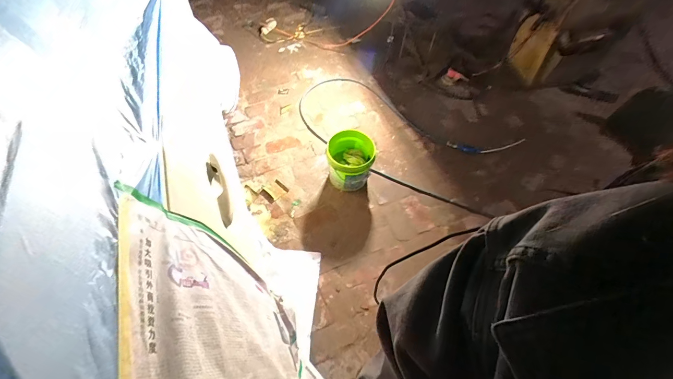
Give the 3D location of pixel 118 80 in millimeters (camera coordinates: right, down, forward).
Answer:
(-357, -179, 508)

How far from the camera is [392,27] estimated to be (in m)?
1.821

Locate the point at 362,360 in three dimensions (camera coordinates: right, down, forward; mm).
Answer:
(110, 732, 1321)

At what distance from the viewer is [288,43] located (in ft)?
6.662

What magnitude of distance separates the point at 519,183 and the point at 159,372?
2.211 m

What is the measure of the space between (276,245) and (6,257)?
1313mm

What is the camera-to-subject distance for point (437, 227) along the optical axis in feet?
5.363

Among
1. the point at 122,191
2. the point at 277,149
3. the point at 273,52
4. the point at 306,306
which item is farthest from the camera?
the point at 273,52

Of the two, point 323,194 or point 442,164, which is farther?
point 442,164

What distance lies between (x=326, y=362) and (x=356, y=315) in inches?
9.15

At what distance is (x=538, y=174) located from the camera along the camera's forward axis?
203.4 cm

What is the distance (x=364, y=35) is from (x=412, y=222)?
1278 millimetres

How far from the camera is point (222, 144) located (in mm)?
1675

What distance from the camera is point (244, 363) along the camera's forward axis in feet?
1.563

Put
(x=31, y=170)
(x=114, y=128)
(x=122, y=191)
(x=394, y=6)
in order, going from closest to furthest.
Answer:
(x=31, y=170), (x=122, y=191), (x=114, y=128), (x=394, y=6)

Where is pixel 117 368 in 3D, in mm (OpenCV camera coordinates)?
(-212, 173, 300)

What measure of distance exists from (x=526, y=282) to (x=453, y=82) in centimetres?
239.0

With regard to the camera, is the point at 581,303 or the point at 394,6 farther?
the point at 394,6

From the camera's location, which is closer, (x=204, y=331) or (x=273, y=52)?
(x=204, y=331)

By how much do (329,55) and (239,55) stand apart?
2.092ft

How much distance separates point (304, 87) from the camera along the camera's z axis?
6.332 ft

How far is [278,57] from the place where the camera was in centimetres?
206.3

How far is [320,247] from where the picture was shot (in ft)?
5.036
